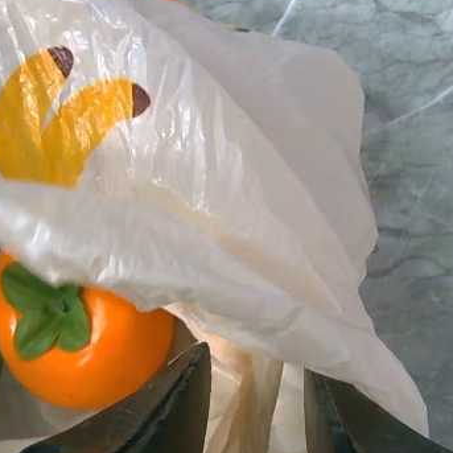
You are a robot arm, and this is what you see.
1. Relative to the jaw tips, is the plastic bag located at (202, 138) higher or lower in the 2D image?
Higher
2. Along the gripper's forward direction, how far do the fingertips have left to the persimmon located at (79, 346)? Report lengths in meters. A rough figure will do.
0.03 meters
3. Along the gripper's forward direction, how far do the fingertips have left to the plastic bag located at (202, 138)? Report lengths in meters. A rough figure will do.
0.04 meters
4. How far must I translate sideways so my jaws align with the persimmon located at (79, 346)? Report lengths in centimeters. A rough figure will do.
7 centimeters to the left
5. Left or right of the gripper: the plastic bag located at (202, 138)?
Left
